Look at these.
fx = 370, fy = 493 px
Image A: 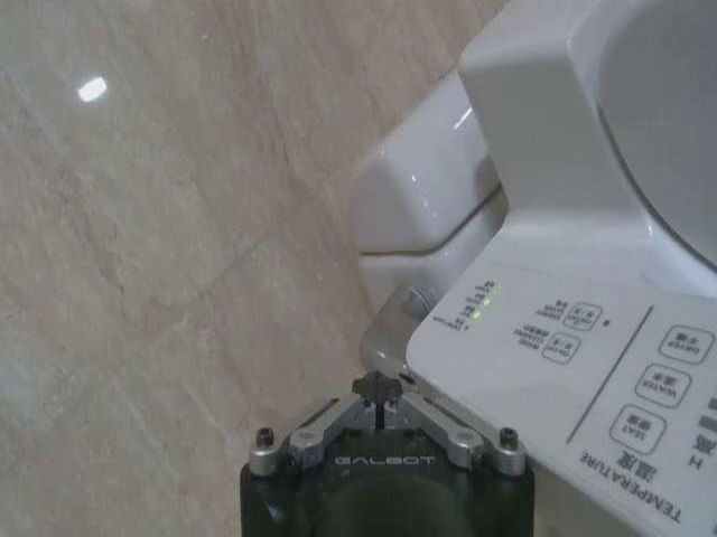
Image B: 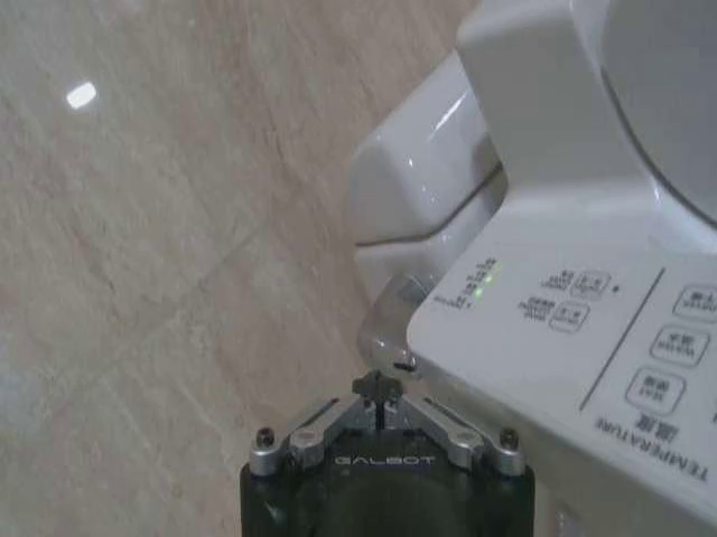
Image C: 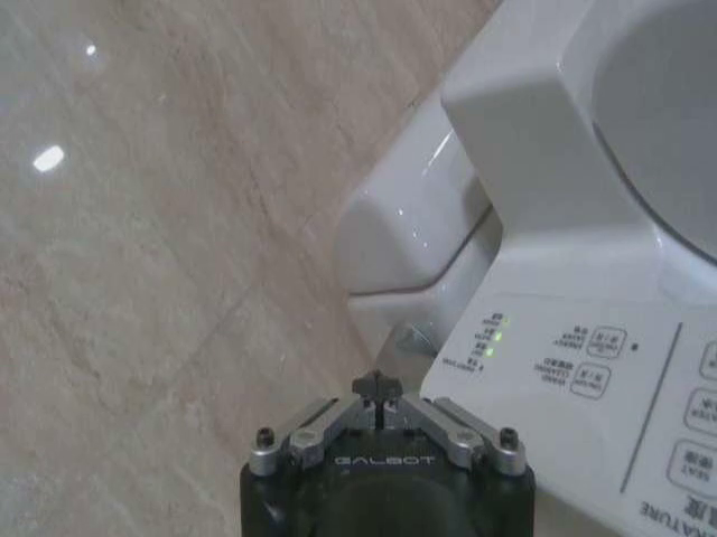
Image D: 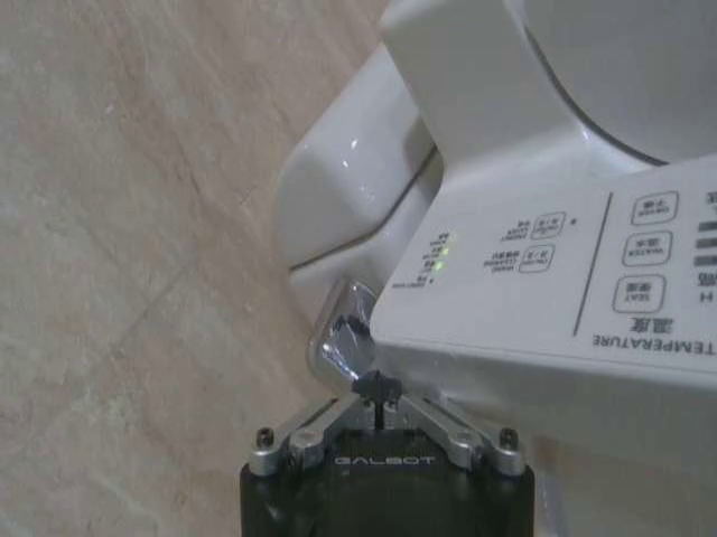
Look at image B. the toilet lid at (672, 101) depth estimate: 12.7 centimeters.
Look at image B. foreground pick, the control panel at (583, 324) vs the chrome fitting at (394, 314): The control panel.
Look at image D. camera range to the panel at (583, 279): 11.5 centimeters.
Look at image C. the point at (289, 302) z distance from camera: 36.5 centimeters.
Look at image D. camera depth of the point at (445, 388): 15.0 centimeters.
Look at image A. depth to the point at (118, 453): 32.3 centimeters.
